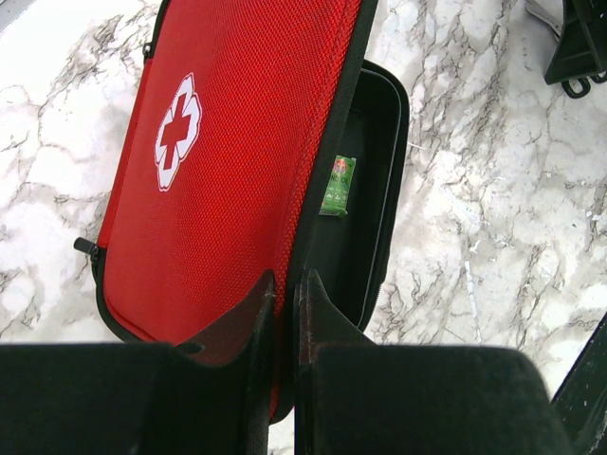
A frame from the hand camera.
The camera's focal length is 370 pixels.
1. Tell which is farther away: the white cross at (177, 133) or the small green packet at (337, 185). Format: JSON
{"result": "small green packet"}
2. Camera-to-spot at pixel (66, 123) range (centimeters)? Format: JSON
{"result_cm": 37.1}
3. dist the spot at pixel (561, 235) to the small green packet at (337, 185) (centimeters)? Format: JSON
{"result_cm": 28.1}
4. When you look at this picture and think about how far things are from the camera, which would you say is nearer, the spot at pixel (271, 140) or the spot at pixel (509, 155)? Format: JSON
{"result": "spot at pixel (271, 140)"}
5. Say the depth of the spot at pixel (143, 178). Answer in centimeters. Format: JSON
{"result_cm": 24.0}
